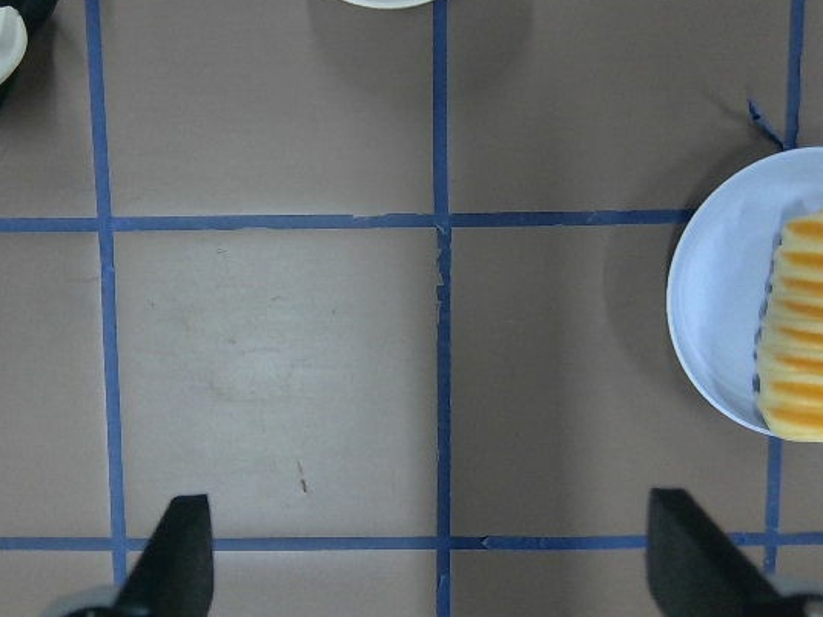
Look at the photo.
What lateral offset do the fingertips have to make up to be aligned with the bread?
Right by 27.4 centimeters
